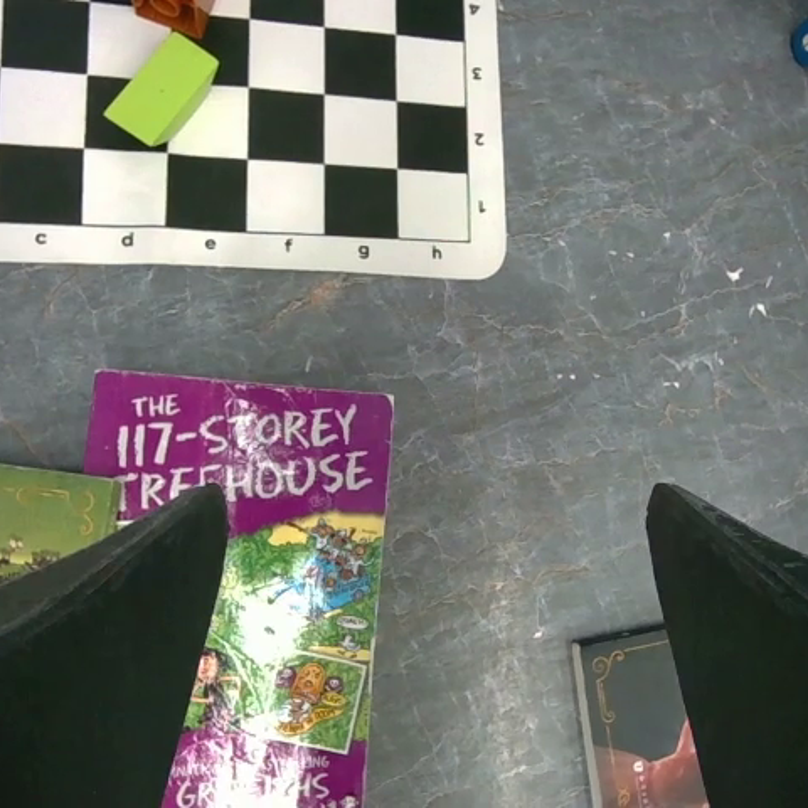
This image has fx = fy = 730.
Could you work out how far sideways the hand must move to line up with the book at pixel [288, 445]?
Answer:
6.6 centimeters to the left
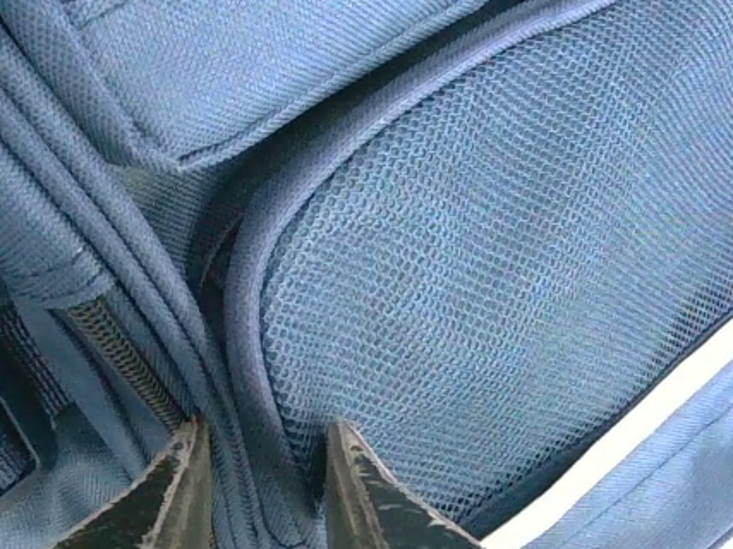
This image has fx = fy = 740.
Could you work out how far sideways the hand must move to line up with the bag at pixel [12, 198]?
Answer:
3.8 centimeters to the left
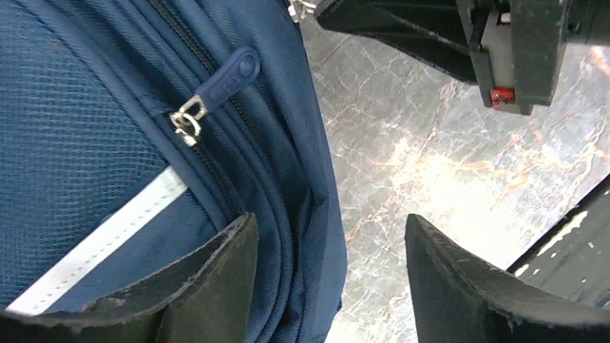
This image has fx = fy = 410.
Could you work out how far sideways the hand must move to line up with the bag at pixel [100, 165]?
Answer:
7.9 centimeters to the left
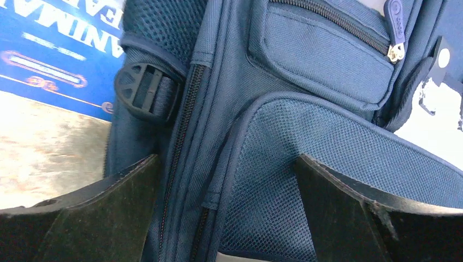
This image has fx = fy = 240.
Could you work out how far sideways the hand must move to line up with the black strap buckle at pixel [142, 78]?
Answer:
4.5 centimeters to the left
